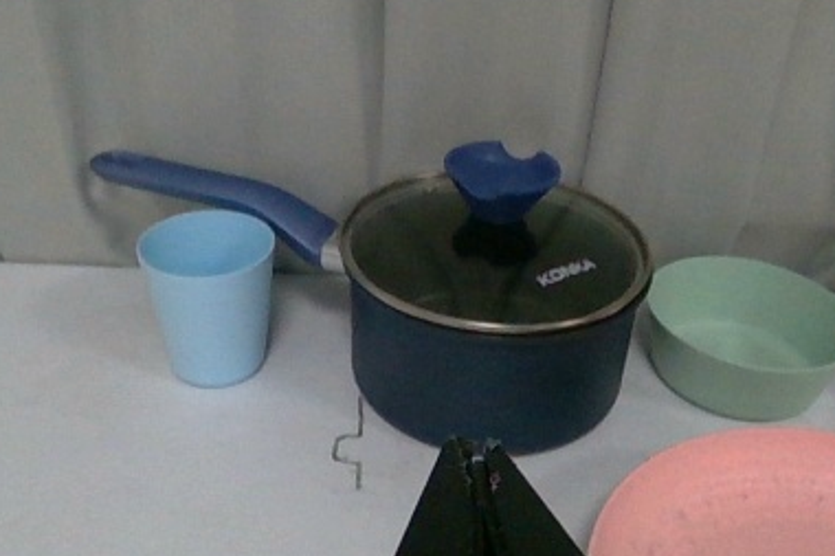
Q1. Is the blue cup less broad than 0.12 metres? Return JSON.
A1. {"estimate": true}

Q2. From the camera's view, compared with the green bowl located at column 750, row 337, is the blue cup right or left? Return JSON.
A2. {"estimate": "left"}

